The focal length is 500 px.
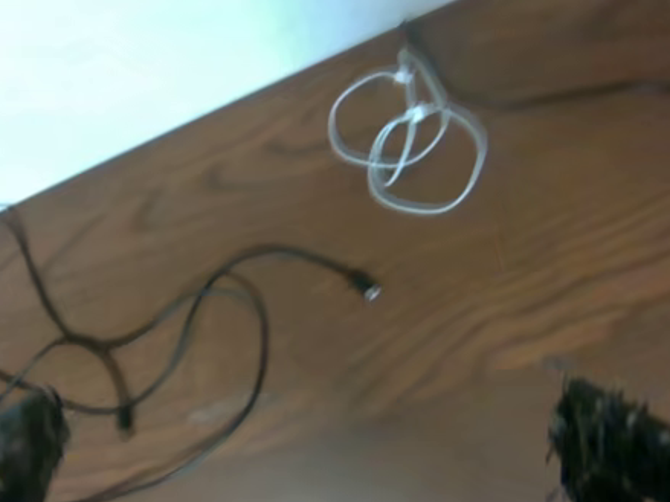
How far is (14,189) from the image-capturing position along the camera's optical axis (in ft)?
1.803

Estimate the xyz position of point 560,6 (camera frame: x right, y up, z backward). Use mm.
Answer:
(216, 235, -492)

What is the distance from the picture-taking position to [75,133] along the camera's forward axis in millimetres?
501

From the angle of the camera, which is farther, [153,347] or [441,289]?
[153,347]

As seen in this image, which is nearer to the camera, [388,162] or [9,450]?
[9,450]

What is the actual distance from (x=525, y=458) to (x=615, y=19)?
0.401 meters

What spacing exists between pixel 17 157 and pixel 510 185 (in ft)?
1.642

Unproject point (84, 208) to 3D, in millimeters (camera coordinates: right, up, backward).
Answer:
(-290, 50, -551)

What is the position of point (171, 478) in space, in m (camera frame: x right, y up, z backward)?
(-0.154, -0.214, -0.453)

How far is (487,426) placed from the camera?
1.349 ft

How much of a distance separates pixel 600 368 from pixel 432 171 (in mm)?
216

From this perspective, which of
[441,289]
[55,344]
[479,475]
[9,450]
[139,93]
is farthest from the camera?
[55,344]

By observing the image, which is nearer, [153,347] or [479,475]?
[479,475]

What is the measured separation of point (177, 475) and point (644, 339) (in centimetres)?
41.6

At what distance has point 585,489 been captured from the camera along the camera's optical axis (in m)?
0.091

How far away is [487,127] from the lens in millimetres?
476

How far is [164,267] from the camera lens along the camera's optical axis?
510 mm

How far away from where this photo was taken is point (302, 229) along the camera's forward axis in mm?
488

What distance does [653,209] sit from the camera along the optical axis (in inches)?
16.84

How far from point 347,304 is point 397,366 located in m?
0.071

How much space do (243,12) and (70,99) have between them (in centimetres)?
18.6

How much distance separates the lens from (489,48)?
0.496 metres

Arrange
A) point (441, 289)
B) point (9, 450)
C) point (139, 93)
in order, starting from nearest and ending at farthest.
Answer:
point (9, 450) < point (441, 289) < point (139, 93)
